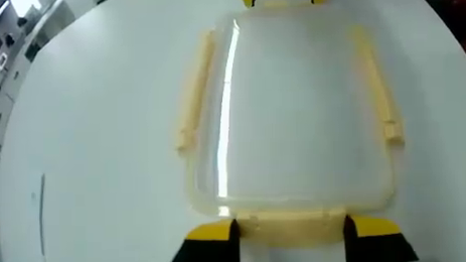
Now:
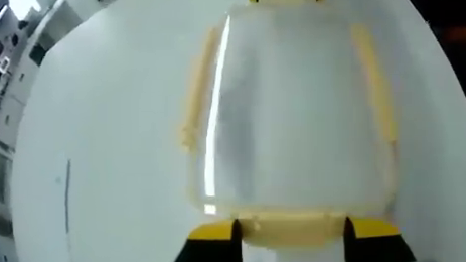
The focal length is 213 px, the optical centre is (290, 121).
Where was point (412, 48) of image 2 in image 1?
[439, 60]
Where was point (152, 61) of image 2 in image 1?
[135, 66]
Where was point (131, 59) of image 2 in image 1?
[114, 63]
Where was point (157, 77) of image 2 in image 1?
[139, 85]
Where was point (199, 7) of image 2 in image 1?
[194, 6]
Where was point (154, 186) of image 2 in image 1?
[131, 222]
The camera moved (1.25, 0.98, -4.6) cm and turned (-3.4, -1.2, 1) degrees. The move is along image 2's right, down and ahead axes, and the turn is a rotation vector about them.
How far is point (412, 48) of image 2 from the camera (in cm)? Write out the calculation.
In image 1: (439, 60)
Lens distortion: too large to triangulate
Depth: about 21.5 cm
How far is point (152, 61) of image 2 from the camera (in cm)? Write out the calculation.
In image 1: (135, 66)
Lens distortion: too large to triangulate
Depth: about 23.5 cm
